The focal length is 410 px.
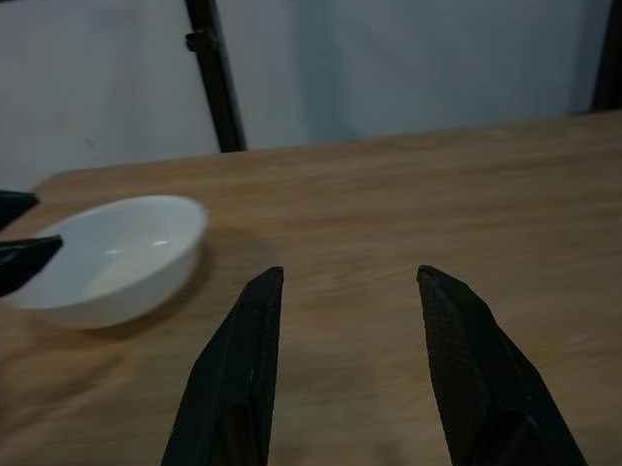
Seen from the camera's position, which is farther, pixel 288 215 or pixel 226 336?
pixel 288 215

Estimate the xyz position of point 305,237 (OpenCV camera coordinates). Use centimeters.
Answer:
(-0.5, 0.4, 32.7)

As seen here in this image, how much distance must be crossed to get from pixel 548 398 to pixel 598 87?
39.13 inches

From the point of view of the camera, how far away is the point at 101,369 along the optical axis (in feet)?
0.775

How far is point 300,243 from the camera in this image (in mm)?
320

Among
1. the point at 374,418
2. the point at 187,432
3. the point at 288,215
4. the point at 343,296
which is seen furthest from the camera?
the point at 288,215

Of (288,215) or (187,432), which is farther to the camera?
(288,215)

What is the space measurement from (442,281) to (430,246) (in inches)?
7.95

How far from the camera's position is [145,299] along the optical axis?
26.5cm

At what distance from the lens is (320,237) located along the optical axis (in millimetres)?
324

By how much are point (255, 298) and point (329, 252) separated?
21.9 centimetres

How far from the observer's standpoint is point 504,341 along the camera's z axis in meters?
0.076

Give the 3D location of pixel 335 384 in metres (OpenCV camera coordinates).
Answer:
(0.012, 0.073, 0.196)

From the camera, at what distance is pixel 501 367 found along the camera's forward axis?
7.1 centimetres

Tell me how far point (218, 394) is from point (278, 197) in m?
0.348

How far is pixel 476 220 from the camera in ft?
1.020

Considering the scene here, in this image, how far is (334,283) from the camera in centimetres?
26.8

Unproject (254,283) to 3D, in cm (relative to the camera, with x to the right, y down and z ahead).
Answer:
(-1.3, 1.2, 9.4)

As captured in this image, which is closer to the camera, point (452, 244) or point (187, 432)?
point (187, 432)

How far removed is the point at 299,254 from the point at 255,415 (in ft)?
0.788

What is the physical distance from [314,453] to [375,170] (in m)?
0.313

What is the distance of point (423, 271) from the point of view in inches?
4.08

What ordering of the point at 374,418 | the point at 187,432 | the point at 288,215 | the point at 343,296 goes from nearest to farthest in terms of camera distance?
the point at 187,432 → the point at 374,418 → the point at 343,296 → the point at 288,215
